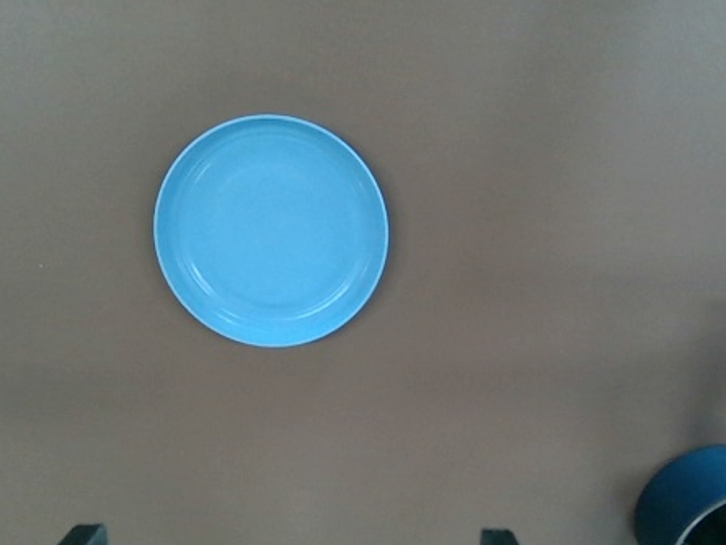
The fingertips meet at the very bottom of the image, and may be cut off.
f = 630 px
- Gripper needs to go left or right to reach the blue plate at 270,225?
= left
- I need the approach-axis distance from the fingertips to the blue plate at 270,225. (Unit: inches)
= 16.0
